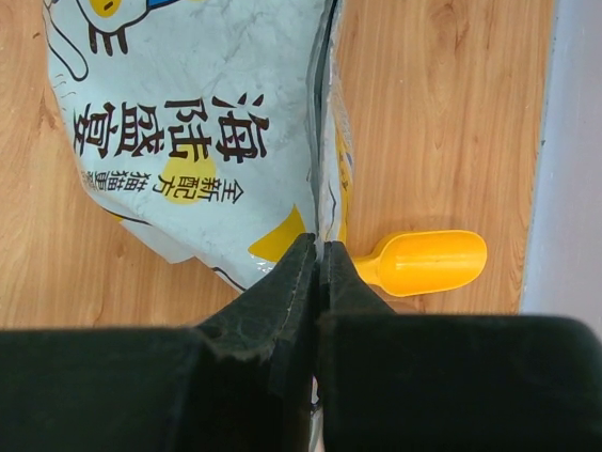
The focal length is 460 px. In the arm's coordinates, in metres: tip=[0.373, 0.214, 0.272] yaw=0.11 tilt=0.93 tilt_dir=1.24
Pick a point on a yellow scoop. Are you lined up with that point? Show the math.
Yellow scoop: pixel (427, 262)
Going straight down, the gripper lands at: (178, 198)
Gap right in the picture ≈ 0.210 m
Gap up in the picture ≈ -0.064 m
Picture right, in the arm's axes = (cos(yaw), sin(yaw)) = (cos(0.11), sin(0.11)) = (0.994, 0.110)
Picture up, in the arm's axes = (-sin(yaw), cos(yaw)) = (-0.110, 0.994)
Move = gap right * picture right + gap up * picture up = 0.210 * (0.994, 0.110) + (-0.064) * (-0.110, 0.994) = (0.216, -0.041) m
Goal = tip + move = (0.373, 0.214) + (0.216, -0.041) = (0.589, 0.173) m
Length of the move = sqrt(0.216^2 + (-0.041)^2) = 0.220 m
Lined up (within 0.02 m)? 0.220 >= 0.02, so no
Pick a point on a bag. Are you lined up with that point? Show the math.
Bag: pixel (191, 21)
Going straight down, the gripper lands at: (178, 198)
Gap right in the picture ≈ -0.032 m (as if seen from straight overhead; perspective puts the point's pixel right of the landing spot)
Gap up in the picture ≈ 0.078 m
Picture right, in the arm's axes = (cos(yaw), sin(yaw)) = (cos(0.11), sin(0.11)) = (0.994, 0.110)
Picture up, in the arm's axes = (-sin(yaw), cos(yaw)) = (-0.110, 0.994)
Move = gap right * picture right + gap up * picture up = -0.032 * (0.994, 0.110) + 0.078 * (-0.110, 0.994) = (-0.040, 0.074) m
Goal = tip + move = (0.373, 0.214) + (-0.040, 0.074) = (0.333, 0.288) m
Length of the move = sqrt((-0.040)^2 + 0.074^2) = 0.084 m
Lined up (within 0.02 m)? 0.084 >= 0.02, so no
